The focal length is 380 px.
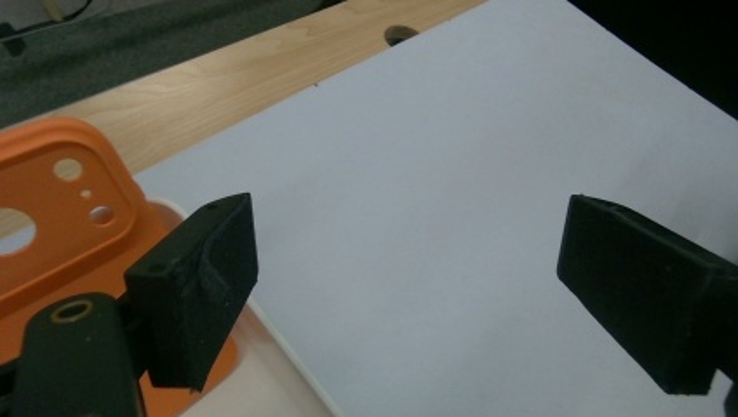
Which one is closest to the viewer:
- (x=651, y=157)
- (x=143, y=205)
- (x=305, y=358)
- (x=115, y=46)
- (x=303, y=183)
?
(x=143, y=205)

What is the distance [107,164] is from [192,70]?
25.5 centimetres

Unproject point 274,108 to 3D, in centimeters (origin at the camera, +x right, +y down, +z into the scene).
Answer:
(-8.1, -8.6, 32.3)

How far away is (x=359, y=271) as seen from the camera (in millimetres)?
268

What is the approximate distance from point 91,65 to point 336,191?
1.217 metres

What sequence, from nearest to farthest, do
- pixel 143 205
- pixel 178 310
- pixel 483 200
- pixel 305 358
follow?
pixel 178 310 → pixel 143 205 → pixel 305 358 → pixel 483 200

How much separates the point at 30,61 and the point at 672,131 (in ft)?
4.941

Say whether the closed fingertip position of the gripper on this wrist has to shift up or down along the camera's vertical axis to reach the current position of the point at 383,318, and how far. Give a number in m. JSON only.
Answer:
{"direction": "down", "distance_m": 0.073}

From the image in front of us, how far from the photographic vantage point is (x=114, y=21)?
1214 millimetres

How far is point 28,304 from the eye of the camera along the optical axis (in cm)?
13.8

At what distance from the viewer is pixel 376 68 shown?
0.372 m

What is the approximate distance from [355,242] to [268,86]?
0.185 metres

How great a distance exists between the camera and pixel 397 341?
0.819ft

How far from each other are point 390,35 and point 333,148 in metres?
0.199

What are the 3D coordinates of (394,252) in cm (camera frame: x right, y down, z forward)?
(1.9, 3.3, 28.1)

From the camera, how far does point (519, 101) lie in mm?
394

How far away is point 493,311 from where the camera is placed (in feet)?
0.897

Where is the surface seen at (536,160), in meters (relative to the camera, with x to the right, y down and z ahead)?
(0.159, -0.045, 0.357)

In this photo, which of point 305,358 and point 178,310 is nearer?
point 178,310

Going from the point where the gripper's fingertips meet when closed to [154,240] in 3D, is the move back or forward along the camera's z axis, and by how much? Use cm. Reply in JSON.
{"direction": "forward", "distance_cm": 4.5}

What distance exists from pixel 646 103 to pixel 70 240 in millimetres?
547

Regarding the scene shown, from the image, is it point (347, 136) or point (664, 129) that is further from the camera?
point (664, 129)

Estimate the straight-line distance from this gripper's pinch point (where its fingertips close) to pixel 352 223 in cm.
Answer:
17.5

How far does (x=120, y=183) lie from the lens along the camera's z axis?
14.0 centimetres

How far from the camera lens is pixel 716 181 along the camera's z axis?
0.394m

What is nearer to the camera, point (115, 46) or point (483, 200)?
point (483, 200)

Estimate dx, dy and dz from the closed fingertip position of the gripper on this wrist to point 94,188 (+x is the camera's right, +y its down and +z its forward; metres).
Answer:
(-0.108, -0.009, 0.023)
